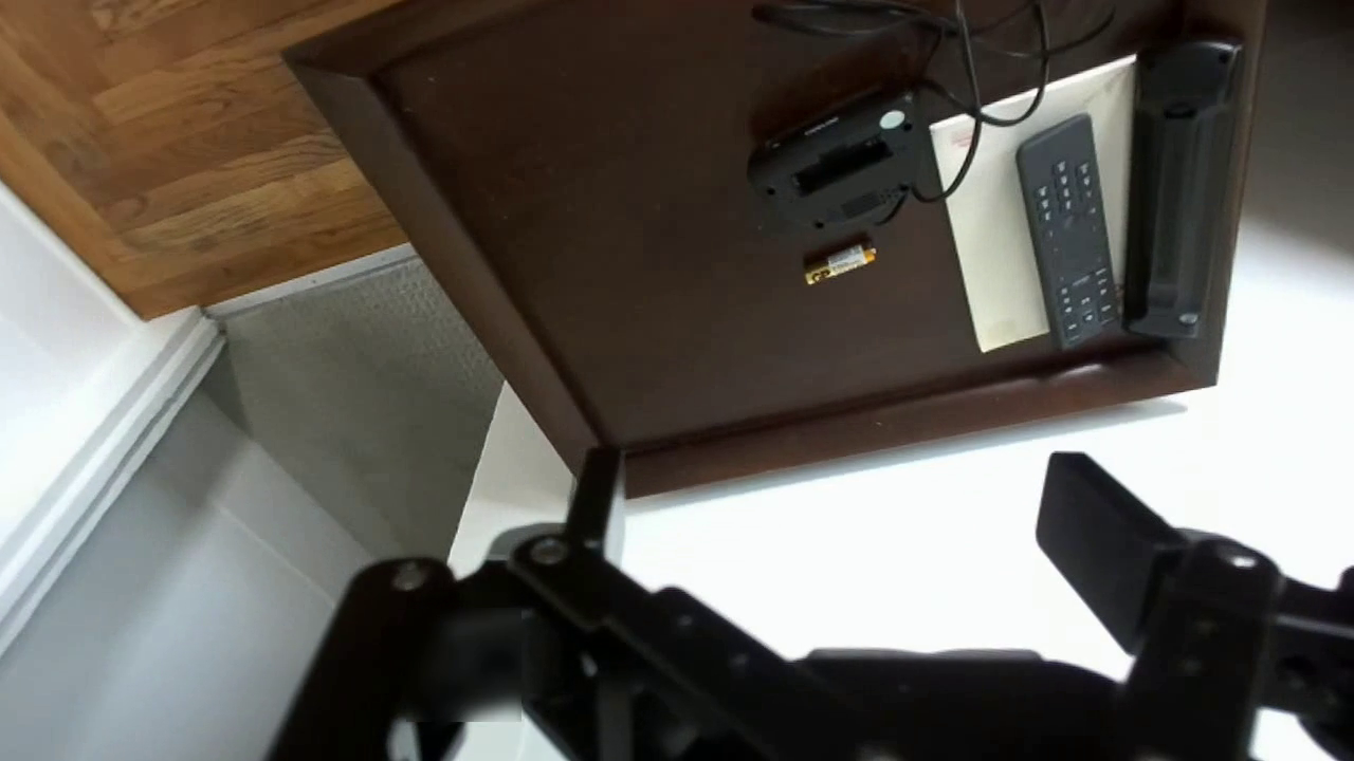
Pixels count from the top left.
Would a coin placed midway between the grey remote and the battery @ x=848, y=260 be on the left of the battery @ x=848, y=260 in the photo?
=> no
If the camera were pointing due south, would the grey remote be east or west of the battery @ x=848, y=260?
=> west
